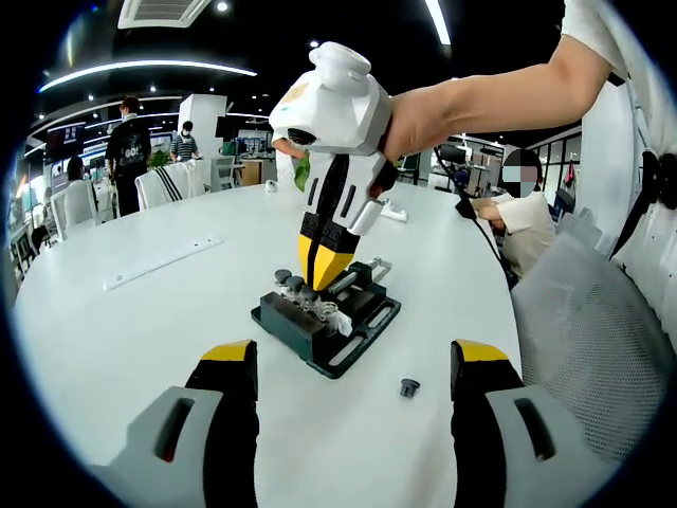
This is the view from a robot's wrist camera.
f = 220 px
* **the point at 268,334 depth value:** 22.6 centimeters
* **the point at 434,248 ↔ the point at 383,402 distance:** 41.6 centimeters
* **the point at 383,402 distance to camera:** 16.2 centimeters
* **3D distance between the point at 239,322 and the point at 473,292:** 36.6 centimeters
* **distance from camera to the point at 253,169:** 422.7 centimeters
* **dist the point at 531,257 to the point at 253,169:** 479.1 centimeters
